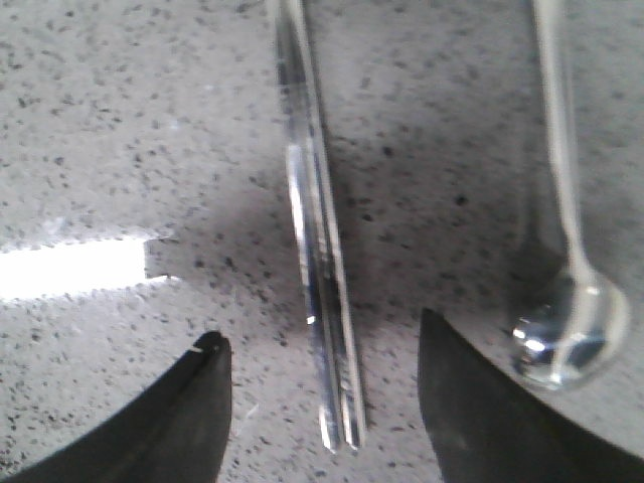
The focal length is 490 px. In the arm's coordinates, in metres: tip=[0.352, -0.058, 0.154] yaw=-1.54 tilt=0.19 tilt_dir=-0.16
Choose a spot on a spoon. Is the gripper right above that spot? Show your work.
Spoon: pixel (576, 324)
Where the gripper would land: (325, 309)
Gap right in the picture: about 0.082 m
Gap up in the picture: about -0.010 m
Picture right, in the arm's axes = (cos(yaw), sin(yaw)) = (cos(-1.54), sin(-1.54)) = (0.031, -1.000)
Picture up, in the arm's axes = (-sin(yaw), cos(yaw)) = (1.000, 0.031)
Move = gap right * picture right + gap up * picture up = 0.082 * (0.031, -1.000) + (-0.010) * (1.000, 0.031) = (-0.007, -0.082) m
Target = tip + move = (0.352, -0.058) + (-0.007, -0.082) = (0.345, -0.140) m
Length of the move = sqrt((-0.007)^2 + (-0.082)^2) = 0.082 m
Lined up (within 0.02 m)? 0.082 >= 0.02, so no
